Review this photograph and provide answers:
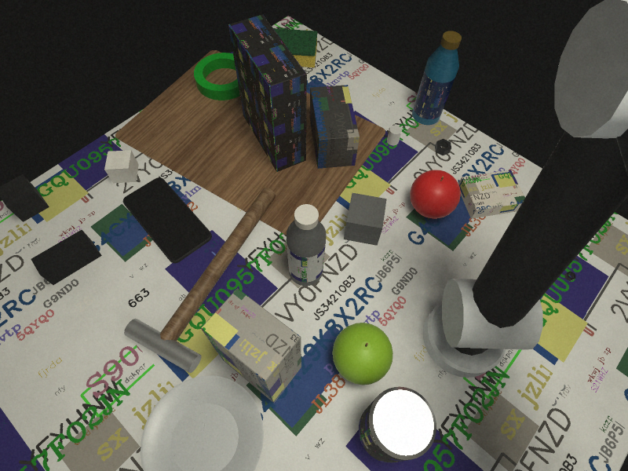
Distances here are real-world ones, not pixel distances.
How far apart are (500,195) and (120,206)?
2.089 feet

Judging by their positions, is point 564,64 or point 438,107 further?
point 438,107

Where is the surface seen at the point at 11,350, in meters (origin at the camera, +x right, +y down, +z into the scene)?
(-0.425, 0.161, 0.607)

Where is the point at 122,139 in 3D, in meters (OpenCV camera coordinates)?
(-0.354, -0.177, 0.798)

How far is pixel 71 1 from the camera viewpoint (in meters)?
2.329

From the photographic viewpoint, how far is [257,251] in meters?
0.690

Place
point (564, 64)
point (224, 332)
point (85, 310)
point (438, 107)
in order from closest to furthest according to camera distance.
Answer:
point (564, 64)
point (224, 332)
point (85, 310)
point (438, 107)

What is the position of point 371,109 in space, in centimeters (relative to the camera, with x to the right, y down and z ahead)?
(11.3, -24.7, 84.8)

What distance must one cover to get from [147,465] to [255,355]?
0.711 ft

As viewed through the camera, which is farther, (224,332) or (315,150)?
(315,150)

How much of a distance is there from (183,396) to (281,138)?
0.409 meters

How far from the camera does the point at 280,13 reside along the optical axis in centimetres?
231.3

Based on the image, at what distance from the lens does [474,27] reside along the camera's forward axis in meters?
2.292

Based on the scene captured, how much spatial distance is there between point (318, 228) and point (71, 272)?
0.397m

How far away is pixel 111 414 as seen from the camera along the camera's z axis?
56.9cm

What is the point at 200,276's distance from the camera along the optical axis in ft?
2.119

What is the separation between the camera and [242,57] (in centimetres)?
66.3

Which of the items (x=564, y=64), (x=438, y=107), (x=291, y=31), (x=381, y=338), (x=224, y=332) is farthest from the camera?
(x=291, y=31)

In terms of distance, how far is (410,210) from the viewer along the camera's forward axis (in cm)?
73.5

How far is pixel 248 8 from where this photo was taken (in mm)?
2331

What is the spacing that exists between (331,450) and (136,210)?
47.5 cm

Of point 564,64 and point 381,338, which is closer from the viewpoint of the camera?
point 564,64

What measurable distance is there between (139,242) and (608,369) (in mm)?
725
